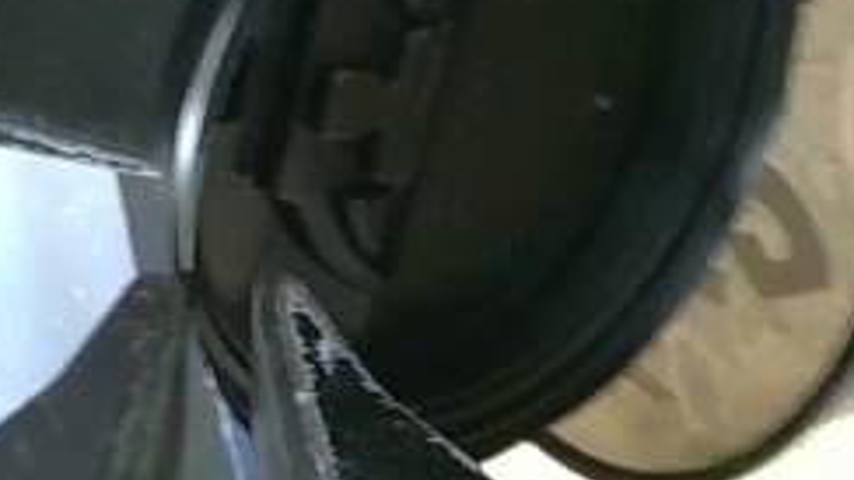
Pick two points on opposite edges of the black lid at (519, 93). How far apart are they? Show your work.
Physical span ~ 6.2 cm
Endpoints: (186, 28), (759, 141)
Span in pixels = sqrt((759 - 186)**2 + (141 - 28)**2) = 584 px
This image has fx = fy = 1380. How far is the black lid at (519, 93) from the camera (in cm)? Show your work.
Distance = focal length * physical span / span in pixels = 1380 * 6.2 / 584 = 14.7 cm
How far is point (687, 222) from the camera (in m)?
0.150
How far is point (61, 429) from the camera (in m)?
0.099
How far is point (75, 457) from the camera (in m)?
0.093
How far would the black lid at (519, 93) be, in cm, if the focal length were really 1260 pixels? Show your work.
Distance = focal length * physical span / span in pixels = 1260 * 6.2 / 584 = 13.4 cm
